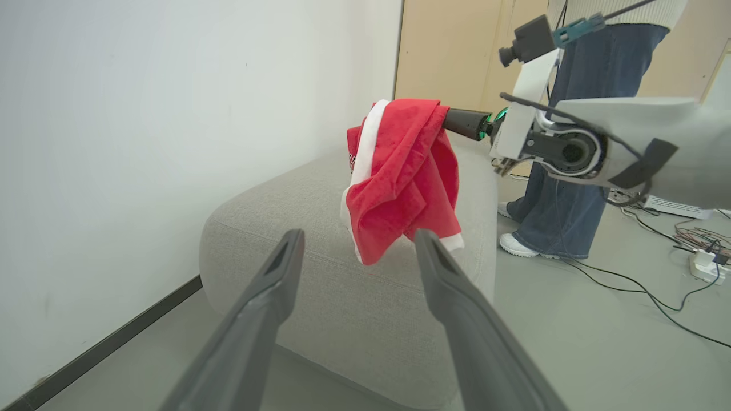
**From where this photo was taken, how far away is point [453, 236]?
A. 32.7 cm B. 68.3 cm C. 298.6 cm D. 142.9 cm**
A

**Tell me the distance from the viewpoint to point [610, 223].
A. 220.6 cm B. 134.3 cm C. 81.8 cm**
B

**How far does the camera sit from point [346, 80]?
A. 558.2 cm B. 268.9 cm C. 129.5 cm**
C

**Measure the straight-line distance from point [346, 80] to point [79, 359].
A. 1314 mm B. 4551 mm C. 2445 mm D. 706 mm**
A

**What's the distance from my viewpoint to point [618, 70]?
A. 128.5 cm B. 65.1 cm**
B

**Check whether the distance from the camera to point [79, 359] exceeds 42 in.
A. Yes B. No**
B

